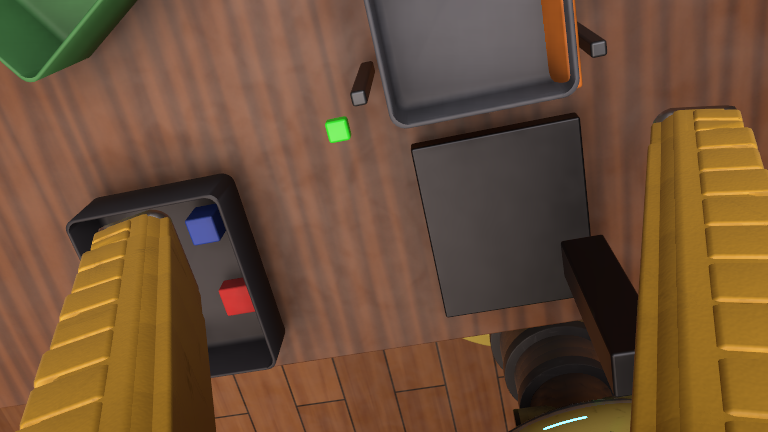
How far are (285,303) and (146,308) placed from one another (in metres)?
0.47

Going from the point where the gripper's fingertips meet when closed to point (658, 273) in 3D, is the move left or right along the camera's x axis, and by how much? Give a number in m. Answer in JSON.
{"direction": "right", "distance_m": 0.035}

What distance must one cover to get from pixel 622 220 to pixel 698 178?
0.45m

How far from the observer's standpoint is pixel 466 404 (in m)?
1.62

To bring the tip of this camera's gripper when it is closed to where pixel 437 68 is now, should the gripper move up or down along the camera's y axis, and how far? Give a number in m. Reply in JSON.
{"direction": "up", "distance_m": 0.089}

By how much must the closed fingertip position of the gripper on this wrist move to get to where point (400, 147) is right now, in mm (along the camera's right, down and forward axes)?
(7, -54, 351)

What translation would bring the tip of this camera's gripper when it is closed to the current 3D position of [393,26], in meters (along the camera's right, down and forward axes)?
(-0.001, -0.112, 0.215)

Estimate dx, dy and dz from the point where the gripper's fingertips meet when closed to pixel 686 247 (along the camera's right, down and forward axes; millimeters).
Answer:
(40, 7, -71)

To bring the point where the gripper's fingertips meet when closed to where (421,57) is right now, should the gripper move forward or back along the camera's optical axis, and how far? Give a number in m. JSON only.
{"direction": "forward", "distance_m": 0.222}

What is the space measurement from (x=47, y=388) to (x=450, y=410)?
5.305 ft

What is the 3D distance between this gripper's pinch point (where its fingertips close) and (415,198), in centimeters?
37.0

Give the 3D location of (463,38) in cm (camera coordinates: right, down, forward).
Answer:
(4.8, -10.7, 38.5)

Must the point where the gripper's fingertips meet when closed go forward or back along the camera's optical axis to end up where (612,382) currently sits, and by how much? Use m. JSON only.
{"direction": "forward", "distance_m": 0.176}

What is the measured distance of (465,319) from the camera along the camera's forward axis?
58.7 cm

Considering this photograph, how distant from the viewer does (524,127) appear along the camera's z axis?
19.12 inches

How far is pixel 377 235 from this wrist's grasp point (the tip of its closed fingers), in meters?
0.39

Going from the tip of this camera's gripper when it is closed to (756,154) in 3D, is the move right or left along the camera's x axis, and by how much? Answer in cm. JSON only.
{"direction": "right", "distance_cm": 6.3}

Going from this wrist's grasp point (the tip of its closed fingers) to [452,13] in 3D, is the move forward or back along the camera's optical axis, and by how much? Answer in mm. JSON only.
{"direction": "forward", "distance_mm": 210}

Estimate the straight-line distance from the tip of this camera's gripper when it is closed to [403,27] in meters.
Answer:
0.24

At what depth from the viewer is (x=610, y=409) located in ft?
1.72
